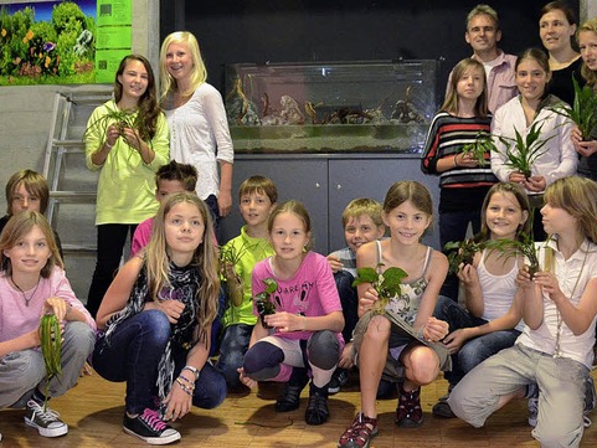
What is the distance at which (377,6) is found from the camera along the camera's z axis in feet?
20.5

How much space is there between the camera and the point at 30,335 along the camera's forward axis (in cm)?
296

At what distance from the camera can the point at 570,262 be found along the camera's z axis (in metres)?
3.06

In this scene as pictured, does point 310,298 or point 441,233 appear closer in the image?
point 310,298

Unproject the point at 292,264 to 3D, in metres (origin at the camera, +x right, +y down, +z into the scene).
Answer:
(-0.03, 0.17, 3.38)

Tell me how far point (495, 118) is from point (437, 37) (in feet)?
7.88

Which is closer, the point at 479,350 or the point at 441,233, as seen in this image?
the point at 479,350

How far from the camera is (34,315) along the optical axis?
311 cm

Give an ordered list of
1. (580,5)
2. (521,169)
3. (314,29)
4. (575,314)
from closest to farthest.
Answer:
(575,314), (521,169), (580,5), (314,29)

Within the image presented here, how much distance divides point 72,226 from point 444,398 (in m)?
3.35

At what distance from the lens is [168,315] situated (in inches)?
121

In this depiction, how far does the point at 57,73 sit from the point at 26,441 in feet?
11.2

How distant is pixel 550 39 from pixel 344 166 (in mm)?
1897

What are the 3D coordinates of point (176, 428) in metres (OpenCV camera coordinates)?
(-0.46, 0.78, 3.11)

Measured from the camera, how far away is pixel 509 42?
237 inches

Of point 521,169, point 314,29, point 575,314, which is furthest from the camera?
point 314,29

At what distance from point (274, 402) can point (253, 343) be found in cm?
35

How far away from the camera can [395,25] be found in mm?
6232

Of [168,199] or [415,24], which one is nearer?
[168,199]

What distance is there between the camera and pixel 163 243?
10.2 feet

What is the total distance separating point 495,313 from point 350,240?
2.85ft

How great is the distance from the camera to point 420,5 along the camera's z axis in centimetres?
618

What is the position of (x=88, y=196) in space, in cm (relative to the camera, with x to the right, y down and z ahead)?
(-141, -18, 549)
